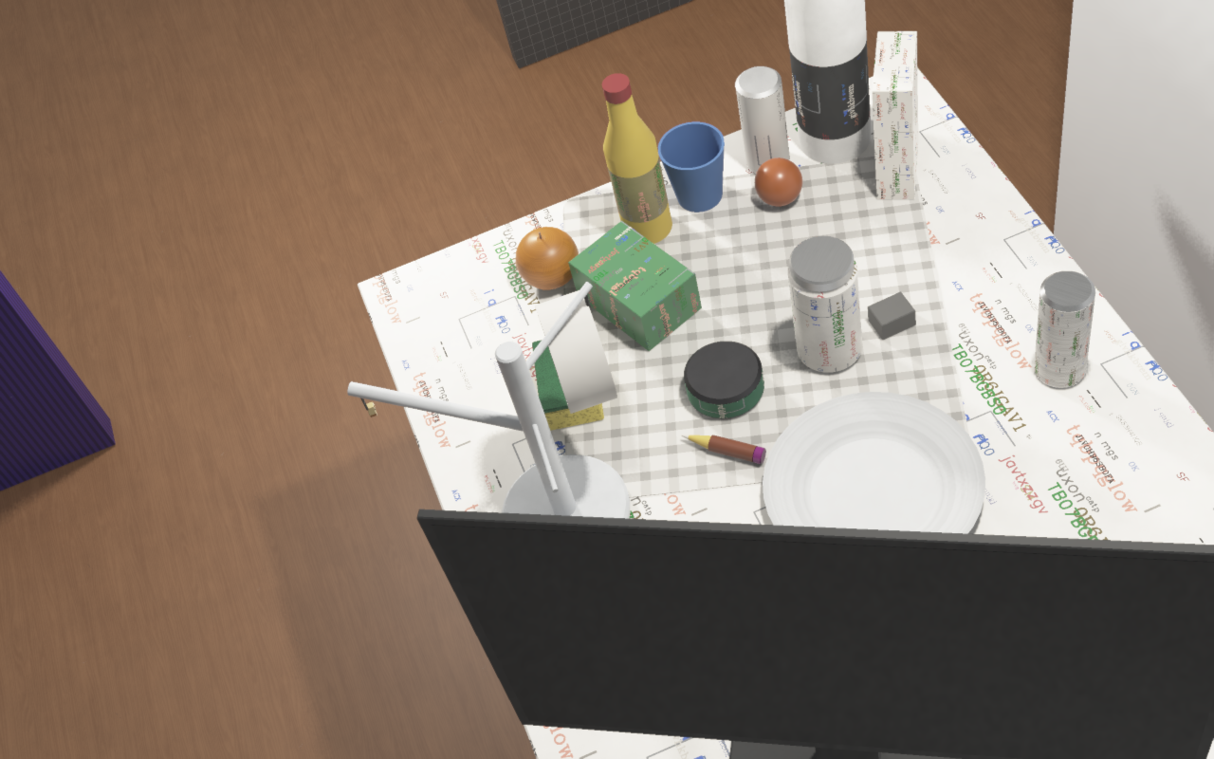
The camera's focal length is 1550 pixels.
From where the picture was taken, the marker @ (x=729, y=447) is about 5.3ft away.
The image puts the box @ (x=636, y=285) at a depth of 5.6ft.
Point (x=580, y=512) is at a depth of 5.3ft.
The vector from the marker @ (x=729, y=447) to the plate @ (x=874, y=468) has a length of 0.5ft.
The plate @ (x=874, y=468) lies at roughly 5.2ft from the camera.
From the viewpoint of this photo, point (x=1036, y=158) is 8.9ft away.
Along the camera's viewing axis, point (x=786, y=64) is 9.7ft out.
